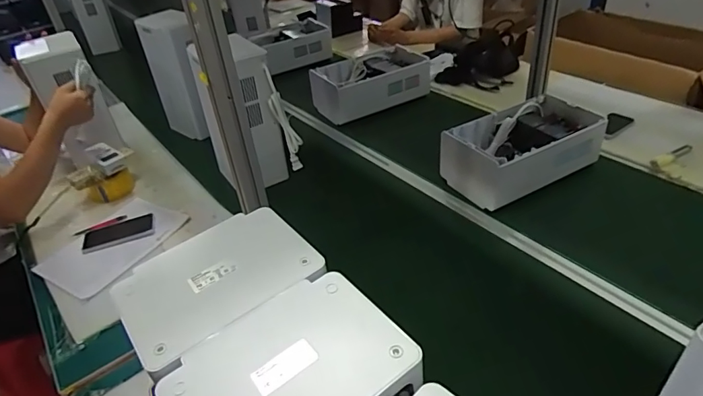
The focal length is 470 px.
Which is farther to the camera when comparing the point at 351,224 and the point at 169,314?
the point at 351,224

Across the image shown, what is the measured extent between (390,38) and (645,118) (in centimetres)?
109.6

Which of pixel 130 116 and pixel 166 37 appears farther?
pixel 130 116

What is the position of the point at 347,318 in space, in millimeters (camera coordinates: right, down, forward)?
(-3, 109, 428)

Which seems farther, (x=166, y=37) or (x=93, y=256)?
(x=166, y=37)

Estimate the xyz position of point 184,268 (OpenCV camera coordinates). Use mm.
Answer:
(-178, 75, 502)

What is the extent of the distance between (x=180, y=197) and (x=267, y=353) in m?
0.92

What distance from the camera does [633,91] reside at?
58.31 inches

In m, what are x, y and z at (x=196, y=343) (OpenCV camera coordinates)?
(-0.140, 0.132, 0.425)

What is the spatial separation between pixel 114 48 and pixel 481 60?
6.243 ft

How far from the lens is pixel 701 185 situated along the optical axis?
107.7 cm

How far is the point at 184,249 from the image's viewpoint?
1.710ft

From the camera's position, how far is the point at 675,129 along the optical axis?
125.9cm

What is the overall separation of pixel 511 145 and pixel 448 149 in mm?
171

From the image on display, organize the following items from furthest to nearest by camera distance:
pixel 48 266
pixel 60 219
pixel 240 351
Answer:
pixel 60 219
pixel 48 266
pixel 240 351

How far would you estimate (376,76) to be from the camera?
150.3 cm

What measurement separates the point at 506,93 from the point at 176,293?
4.484 ft

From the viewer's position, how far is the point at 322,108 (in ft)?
5.07

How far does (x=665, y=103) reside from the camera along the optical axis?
138.7 centimetres

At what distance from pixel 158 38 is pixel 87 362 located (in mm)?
906

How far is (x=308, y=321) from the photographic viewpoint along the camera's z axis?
16.94 inches

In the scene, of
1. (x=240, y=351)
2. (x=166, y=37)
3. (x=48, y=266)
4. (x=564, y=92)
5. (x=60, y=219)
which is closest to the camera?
(x=240, y=351)

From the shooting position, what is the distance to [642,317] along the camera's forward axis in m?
0.81
